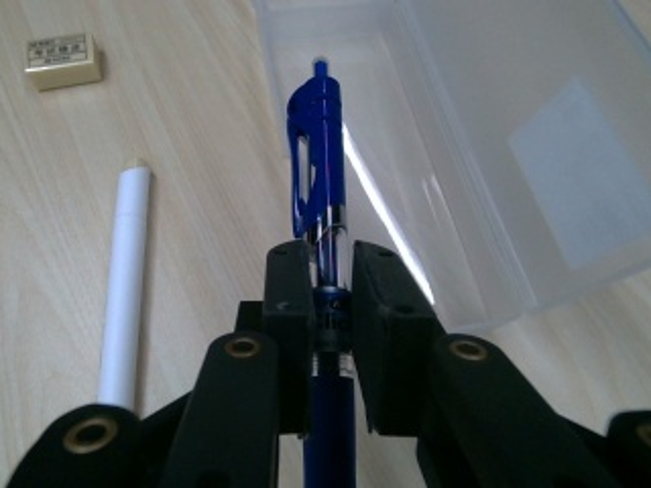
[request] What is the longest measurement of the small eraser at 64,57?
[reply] I'd put the small eraser at 64,57 at 0.035 m.
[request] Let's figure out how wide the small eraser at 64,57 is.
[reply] About 0.023 m across.
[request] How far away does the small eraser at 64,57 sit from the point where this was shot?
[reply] Around 0.211 m.
